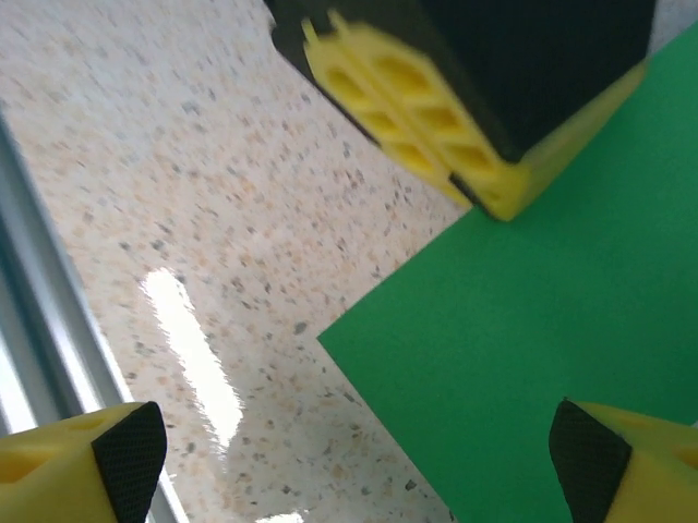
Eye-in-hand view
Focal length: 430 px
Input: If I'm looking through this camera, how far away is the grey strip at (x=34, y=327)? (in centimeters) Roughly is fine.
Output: 16cm
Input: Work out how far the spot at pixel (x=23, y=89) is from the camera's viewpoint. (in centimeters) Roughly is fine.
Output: 18cm
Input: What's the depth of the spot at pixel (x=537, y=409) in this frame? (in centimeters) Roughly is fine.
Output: 10cm
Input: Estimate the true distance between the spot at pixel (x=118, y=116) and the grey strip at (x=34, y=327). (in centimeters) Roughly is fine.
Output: 9cm
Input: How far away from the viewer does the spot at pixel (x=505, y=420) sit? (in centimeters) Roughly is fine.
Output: 10cm
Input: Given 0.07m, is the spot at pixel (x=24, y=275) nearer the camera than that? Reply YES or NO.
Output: NO
